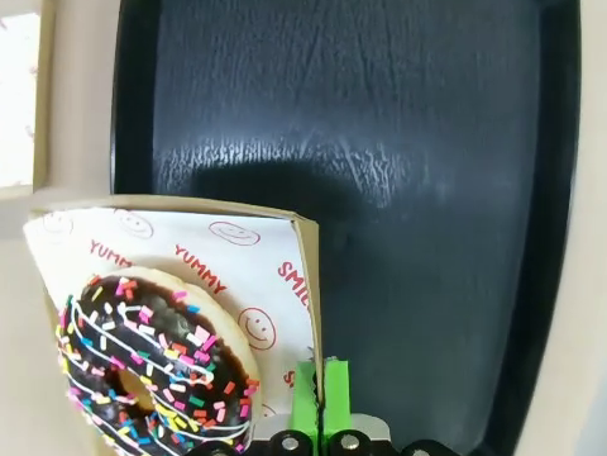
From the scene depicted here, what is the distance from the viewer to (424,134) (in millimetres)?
278

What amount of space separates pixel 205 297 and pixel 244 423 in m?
0.053

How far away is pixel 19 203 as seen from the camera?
299 millimetres

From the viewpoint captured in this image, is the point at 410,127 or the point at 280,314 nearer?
the point at 280,314

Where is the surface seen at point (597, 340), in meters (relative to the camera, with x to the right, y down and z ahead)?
(0.234, 0.085, 0.305)

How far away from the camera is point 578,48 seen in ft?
0.786

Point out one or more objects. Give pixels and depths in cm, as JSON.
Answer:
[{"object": "black tray", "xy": [426, 128], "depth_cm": 27.7}, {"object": "cardboard box", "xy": [304, 281], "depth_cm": 15.2}, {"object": "sprinkled chocolate donut", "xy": [146, 360], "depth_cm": 16.3}]

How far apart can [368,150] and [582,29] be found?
0.184m

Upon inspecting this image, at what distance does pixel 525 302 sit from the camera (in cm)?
29.0

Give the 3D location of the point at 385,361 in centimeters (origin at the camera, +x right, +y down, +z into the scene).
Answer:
(5.7, 9.2, 30.5)

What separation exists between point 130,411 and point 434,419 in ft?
0.755

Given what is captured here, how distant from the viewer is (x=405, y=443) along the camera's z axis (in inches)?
12.52

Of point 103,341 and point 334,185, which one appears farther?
point 334,185

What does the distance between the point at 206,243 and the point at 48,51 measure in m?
0.232

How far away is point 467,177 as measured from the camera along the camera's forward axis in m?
0.282

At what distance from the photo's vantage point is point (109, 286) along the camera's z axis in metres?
0.162

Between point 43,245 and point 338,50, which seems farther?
point 338,50

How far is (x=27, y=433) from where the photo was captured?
0.338 metres
